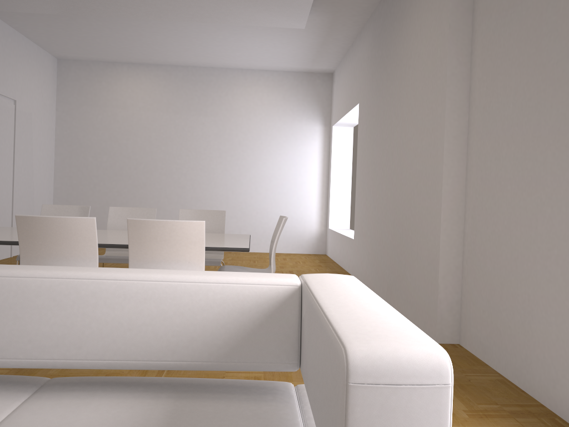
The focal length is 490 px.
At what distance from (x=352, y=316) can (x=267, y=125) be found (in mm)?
8637

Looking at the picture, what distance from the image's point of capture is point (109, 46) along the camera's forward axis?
27.1 feet

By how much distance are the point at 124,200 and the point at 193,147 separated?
165cm

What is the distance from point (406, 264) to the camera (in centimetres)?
460

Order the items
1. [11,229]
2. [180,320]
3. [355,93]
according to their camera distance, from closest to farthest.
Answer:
[180,320], [11,229], [355,93]

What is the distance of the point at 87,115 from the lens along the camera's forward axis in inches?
364

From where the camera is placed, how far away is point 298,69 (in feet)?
30.6

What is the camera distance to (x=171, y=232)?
3.01m

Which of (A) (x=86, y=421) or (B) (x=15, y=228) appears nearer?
(A) (x=86, y=421)

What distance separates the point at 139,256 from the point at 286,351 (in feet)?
6.27

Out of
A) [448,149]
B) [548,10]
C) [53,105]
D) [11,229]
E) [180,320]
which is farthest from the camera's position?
[53,105]

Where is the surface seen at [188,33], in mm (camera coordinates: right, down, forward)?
(-1443, -2560, 7419)

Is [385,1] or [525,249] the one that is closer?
[525,249]

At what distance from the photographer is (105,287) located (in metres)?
1.39

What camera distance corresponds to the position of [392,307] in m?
1.12

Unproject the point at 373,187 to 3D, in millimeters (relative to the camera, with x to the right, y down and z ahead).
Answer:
(1080, -195, 5966)

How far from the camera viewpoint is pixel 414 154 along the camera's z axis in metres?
4.49

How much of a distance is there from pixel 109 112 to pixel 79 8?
335 centimetres

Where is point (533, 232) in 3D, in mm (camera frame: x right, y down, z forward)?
(1448, 168, 2863)

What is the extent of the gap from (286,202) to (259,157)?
101cm

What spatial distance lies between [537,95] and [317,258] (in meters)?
6.24

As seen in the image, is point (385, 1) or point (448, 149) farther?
point (385, 1)

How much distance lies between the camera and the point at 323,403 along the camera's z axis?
97 centimetres
